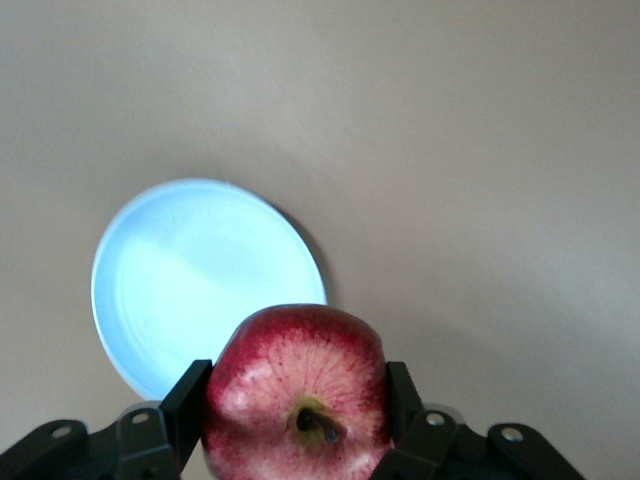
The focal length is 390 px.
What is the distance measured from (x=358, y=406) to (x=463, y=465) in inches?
1.37

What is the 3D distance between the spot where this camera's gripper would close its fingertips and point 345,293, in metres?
0.155

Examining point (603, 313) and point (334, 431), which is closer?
point (334, 431)

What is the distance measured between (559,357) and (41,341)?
0.455m

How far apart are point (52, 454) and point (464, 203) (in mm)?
275

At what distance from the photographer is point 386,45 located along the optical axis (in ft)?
0.927

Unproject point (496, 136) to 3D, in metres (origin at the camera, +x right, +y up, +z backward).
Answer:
(0.126, 0.079, -0.281)

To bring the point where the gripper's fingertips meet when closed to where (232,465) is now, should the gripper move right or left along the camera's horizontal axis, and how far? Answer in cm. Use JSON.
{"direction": "left", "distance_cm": 1.8}

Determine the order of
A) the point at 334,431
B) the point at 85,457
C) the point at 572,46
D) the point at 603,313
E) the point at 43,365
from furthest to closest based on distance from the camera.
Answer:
the point at 43,365
the point at 603,313
the point at 572,46
the point at 334,431
the point at 85,457

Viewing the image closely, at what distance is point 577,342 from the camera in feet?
0.966

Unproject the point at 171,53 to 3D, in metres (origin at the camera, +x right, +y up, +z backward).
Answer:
(-0.121, 0.152, -0.306)

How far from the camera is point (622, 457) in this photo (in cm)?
30.2

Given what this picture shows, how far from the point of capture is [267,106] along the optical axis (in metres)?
0.301

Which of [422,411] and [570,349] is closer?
[422,411]

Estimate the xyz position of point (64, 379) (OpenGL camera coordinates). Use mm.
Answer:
(-247, -129, -367)

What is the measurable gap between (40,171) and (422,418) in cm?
37.5

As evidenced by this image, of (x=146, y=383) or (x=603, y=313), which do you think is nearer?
(x=603, y=313)

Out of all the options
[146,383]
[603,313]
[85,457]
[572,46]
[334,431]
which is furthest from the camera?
[146,383]

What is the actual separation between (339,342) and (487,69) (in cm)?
24.3

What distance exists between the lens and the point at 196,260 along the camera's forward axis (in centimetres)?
32.3

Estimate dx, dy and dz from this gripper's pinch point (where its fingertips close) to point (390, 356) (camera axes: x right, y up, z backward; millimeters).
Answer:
(65, -30, -153)

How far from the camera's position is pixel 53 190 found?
0.339 m

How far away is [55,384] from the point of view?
369 mm

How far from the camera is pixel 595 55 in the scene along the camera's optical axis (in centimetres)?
26.5

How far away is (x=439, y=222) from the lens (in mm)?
296

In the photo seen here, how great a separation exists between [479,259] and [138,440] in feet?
0.855

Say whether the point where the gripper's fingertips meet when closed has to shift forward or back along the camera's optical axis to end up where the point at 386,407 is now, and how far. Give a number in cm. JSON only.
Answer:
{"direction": "back", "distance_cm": 3.4}
